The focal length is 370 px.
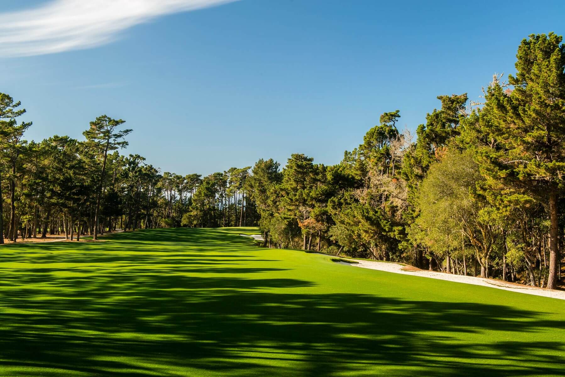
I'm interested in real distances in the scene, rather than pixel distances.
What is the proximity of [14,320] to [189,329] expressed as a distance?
13.0 ft

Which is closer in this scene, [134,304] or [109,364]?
[109,364]

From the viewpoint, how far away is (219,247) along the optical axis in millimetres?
49188

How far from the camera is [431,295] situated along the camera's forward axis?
14125 millimetres

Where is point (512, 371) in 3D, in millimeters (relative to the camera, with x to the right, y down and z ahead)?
(4043, 3214, 6512)

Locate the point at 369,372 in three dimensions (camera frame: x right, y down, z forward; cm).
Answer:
(145, 309, 621)

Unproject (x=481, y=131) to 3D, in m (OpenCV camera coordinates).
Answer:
(16.53, -4.72, 30.80)

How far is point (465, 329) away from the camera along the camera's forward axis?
361 inches

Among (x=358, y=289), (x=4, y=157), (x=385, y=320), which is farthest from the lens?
(x=4, y=157)

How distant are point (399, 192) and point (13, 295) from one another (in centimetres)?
3932

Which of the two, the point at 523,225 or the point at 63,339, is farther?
the point at 523,225

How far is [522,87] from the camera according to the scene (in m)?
24.6

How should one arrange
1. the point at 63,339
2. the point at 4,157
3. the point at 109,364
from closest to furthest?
the point at 109,364
the point at 63,339
the point at 4,157

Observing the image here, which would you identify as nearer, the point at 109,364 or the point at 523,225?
the point at 109,364

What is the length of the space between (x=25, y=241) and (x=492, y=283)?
56.7 m

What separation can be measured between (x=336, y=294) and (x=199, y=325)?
6248 mm

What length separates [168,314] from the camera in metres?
9.42

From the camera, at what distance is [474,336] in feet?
28.1

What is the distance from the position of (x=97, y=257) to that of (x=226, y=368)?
2535 centimetres

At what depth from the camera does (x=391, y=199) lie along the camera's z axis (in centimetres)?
4553

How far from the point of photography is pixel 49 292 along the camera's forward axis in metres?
12.0

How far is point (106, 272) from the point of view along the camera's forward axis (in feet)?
59.3

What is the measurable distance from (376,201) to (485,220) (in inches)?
984
